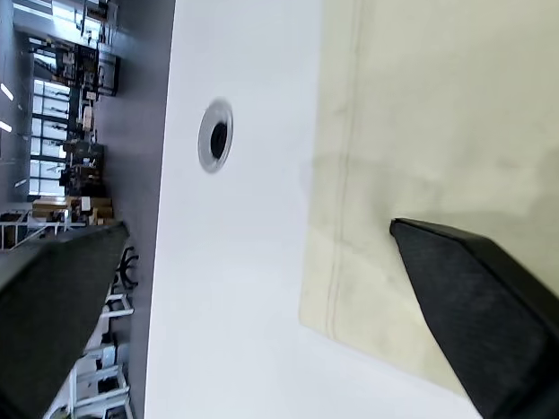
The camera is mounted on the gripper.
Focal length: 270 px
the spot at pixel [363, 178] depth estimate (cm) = 11.6
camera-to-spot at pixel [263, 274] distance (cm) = 17.0
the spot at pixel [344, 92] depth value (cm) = 12.6
